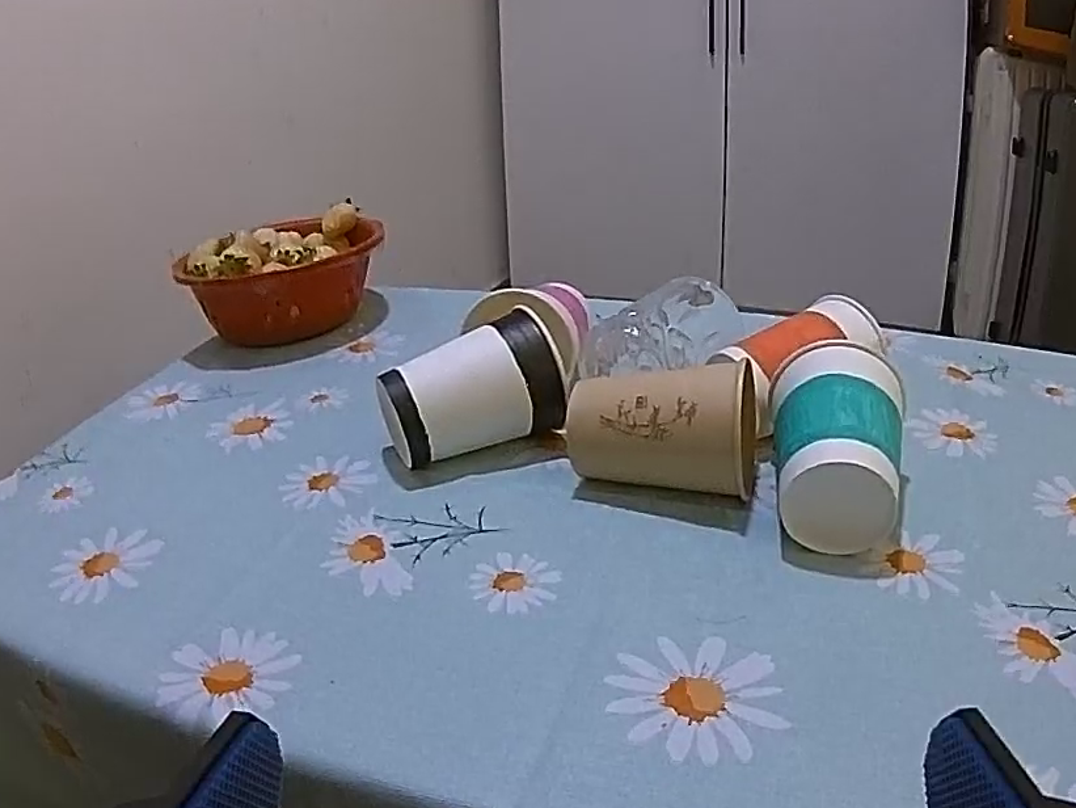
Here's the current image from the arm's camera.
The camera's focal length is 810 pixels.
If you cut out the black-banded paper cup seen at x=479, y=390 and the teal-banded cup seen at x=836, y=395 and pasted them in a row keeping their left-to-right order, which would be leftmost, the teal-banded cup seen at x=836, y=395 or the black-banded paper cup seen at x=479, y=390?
the black-banded paper cup

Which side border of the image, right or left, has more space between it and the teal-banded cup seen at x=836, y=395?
left

